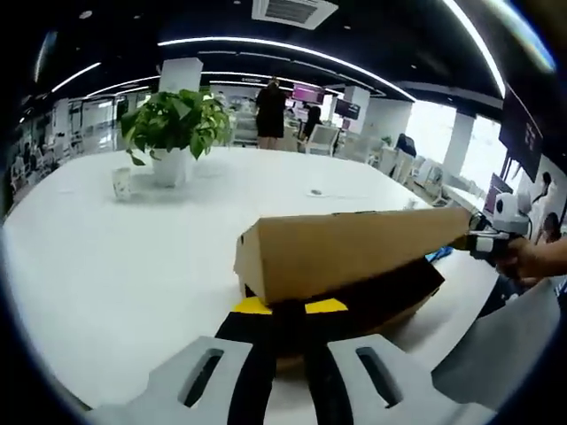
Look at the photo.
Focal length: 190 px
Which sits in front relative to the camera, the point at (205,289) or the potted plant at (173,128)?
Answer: the point at (205,289)
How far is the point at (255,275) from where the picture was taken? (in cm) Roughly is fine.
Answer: 9 centimetres
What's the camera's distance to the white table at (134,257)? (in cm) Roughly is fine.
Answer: 25 centimetres
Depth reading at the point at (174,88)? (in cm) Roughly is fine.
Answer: 351 centimetres
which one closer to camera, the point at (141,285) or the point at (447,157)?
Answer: the point at (141,285)
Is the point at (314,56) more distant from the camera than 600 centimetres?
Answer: no
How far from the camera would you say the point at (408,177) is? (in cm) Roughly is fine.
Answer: 409 centimetres
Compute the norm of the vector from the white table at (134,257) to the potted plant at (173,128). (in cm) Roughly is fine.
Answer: 32 centimetres
